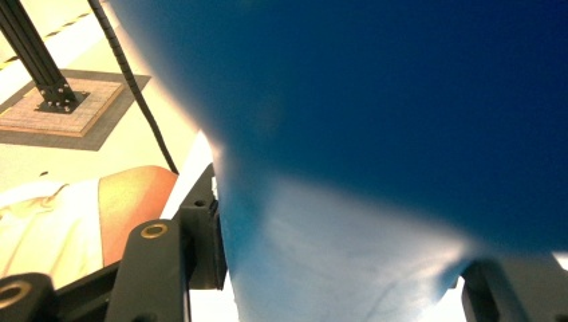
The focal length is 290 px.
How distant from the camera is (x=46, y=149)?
1.16 meters

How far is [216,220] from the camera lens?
3.15 inches

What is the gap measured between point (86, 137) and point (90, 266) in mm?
1196

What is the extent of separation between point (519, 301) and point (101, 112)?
61.94 inches

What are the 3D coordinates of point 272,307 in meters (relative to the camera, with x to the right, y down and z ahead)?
(-0.003, 0.041, 0.081)

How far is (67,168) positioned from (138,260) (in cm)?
131.4

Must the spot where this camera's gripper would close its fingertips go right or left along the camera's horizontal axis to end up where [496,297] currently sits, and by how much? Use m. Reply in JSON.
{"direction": "right", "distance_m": 0.033}

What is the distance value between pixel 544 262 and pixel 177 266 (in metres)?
0.08

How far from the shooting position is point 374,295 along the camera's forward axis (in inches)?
2.80

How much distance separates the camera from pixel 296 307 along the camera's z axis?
7.8 cm

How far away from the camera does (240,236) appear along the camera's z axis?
0.228 ft

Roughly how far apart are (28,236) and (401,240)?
0.995 feet

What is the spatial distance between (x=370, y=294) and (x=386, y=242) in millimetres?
20

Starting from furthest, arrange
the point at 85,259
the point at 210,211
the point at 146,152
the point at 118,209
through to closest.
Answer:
1. the point at 146,152
2. the point at 118,209
3. the point at 85,259
4. the point at 210,211

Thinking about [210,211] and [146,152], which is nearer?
[210,211]

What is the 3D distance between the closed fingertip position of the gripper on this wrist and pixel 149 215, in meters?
0.23

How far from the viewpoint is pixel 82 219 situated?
26.1 centimetres

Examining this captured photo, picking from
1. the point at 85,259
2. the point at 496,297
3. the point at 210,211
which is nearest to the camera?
the point at 496,297

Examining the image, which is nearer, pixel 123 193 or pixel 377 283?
pixel 377 283

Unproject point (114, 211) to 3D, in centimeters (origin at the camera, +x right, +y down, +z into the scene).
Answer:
(-16.1, 4.8, 27.6)

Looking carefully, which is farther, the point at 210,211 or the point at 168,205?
the point at 168,205

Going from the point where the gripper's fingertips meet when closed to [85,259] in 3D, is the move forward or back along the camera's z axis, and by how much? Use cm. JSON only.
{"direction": "forward", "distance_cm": 13.2}

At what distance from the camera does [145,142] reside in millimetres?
1202

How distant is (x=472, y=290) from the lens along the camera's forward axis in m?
0.07

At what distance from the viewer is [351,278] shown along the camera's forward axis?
67 mm

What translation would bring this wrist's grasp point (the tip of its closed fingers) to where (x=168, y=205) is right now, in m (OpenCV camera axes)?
(-0.114, 0.035, 0.154)

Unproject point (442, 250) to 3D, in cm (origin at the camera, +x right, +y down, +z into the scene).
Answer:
(3.3, 1.9, 6.1)
